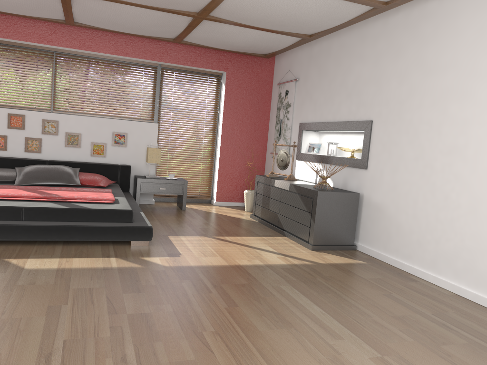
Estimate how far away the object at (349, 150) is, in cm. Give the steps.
Edge pixels: (337, 147), (362, 149)
Physical size ≈ 28.7 cm
Size in the image = √((362 - 337)² + (149 - 147)²) = 25 px
Focal length ≈ 420 px
Depth = focal length · physical size / size in the image = 420 · 28.7 / 25 = 482.2 cm
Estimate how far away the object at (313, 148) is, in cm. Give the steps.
Edge pixels: (307, 152), (321, 144)
Physical size ≈ 22.4 cm
Size in the image = √((321 - 307)² + (152 - 144)²) = 16 px
Depth = focal length · physical size / size in the image = 420 · 22.4 / 16 = 588.0 cm
